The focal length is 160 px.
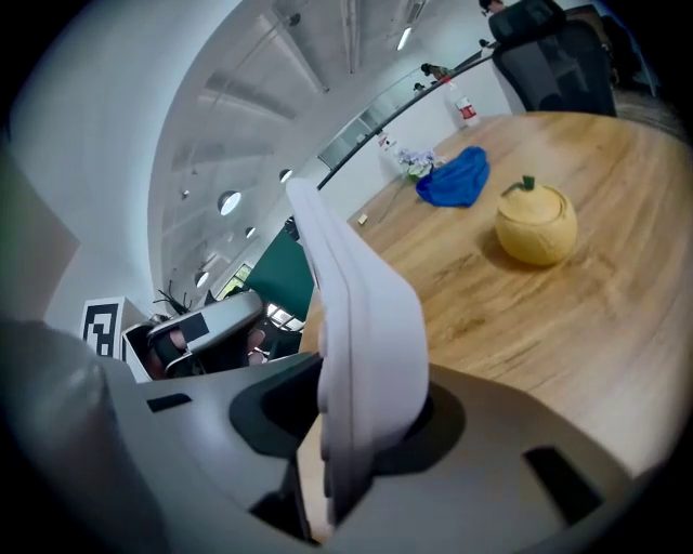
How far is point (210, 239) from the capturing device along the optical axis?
3990 millimetres

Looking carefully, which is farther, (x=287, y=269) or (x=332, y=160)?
(x=332, y=160)

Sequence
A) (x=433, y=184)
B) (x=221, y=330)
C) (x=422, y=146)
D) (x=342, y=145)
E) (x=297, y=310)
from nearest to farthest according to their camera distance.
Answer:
(x=221, y=330) < (x=433, y=184) < (x=422, y=146) < (x=297, y=310) < (x=342, y=145)

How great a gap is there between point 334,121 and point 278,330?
5653 mm

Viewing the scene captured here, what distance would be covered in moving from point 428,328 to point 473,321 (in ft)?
0.191

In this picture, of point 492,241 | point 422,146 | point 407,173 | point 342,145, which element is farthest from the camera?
point 342,145

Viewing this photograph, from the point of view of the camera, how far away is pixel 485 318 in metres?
0.146

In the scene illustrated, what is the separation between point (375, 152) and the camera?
616 millimetres

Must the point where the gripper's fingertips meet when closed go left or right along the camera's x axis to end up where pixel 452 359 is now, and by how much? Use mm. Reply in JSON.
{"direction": "right", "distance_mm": 122}

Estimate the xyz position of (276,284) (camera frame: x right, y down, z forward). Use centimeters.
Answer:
(-48.7, 7.6, 105.7)

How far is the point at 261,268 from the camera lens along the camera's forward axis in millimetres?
994

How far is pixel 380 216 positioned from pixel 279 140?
18.706 ft

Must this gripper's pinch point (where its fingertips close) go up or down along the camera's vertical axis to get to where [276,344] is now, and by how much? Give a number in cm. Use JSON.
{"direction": "down", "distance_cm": 37.8}

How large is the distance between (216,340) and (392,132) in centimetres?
85.4

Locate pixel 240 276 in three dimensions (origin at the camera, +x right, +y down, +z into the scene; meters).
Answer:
(-3.954, 0.132, 5.379)

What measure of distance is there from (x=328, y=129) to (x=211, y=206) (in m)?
4.042

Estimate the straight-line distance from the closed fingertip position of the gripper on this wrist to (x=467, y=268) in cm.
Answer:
20.6

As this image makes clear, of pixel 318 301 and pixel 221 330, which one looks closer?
pixel 221 330

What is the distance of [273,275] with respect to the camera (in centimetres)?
102.4

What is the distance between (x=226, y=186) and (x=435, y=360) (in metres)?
5.438

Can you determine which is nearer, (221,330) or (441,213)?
(221,330)

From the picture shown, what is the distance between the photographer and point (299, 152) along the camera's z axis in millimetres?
4351

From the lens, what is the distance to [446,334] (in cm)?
17.1

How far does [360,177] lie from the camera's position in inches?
27.35

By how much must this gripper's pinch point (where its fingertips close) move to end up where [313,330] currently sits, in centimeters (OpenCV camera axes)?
(-8.3, 9.7, 29.7)

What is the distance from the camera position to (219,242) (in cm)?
431.8

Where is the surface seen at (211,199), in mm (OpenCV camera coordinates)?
(-3586, -1931, 3323)
